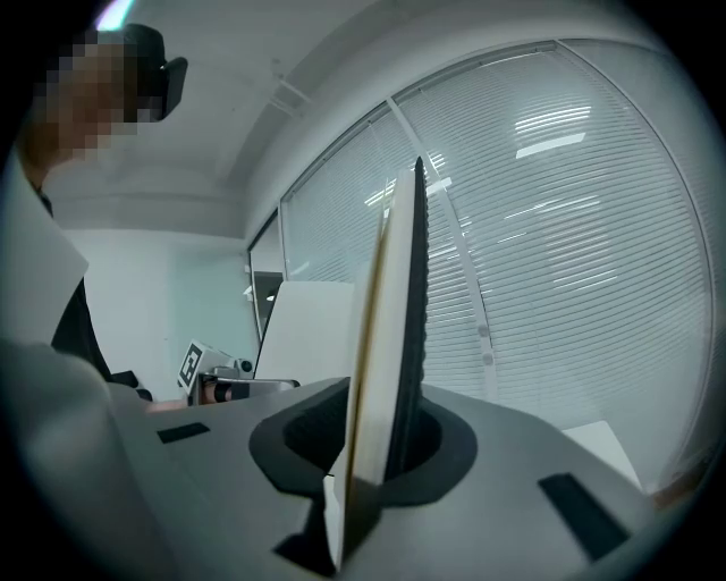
what depth is the point at (219, 200) at -> Estimated at 74.9 in.
Need depth of the point at (380, 152) from the camera. -> Somewhere near 33.6 in.
Does the point at (430, 160) or the point at (382, 180) sit farther from the camera? -> The farther one is the point at (382, 180).
whether the point at (284, 150) is farther from the viewer than the point at (516, 268) -> Yes
How far apart are the point at (462, 365) and the point at (380, 152) in real space, point to point? -> 46.4 in
Find the depth of the point at (462, 365). -> Roughly 23.1 in.
What is the true 3D distance from the point at (430, 160) to the point at (284, 150)? -> Looks like 66.7 in.
